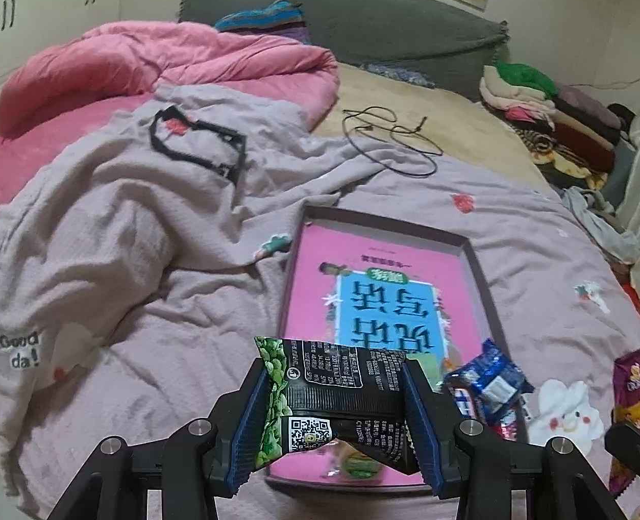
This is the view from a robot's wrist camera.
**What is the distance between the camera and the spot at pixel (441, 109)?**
about 1.162 metres

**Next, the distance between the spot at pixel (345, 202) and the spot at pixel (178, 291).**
about 0.266 metres

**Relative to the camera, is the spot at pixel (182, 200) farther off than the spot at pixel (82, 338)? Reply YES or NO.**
YES

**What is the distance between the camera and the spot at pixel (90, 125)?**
about 0.312 metres

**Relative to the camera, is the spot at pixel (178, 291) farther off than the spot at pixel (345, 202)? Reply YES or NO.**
NO

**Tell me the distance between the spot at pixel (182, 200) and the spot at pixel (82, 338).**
about 0.176 metres

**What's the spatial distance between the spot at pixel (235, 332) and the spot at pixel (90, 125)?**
about 0.345 metres

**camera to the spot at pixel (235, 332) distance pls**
about 0.276 metres

